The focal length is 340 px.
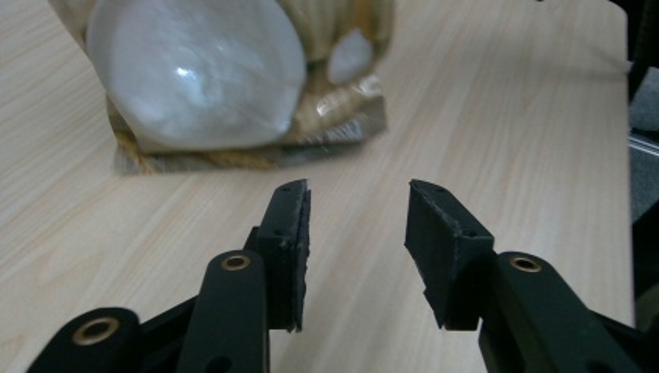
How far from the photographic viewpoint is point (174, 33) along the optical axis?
15.1cm

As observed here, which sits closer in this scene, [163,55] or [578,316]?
[578,316]

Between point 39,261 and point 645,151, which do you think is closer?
point 39,261

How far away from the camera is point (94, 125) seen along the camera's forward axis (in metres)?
0.21

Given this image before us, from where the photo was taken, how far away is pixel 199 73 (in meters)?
0.16

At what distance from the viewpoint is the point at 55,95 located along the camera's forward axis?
21.9 cm

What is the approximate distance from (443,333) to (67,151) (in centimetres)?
22.6

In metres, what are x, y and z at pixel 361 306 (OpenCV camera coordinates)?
(0.015, 0.055, 0.155)

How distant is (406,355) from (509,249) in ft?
0.26

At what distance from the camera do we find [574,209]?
189mm

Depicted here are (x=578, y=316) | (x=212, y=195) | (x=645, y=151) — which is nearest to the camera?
(x=578, y=316)

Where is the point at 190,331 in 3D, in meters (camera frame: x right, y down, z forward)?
(-0.022, 0.023, 0.053)

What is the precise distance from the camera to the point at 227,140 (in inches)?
6.80

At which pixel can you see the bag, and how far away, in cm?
(202, 76), 16.0 cm

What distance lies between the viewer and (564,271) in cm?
16.8

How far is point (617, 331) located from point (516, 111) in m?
0.20

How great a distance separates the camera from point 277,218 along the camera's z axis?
3.26 inches

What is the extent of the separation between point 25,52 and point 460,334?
0.34 m
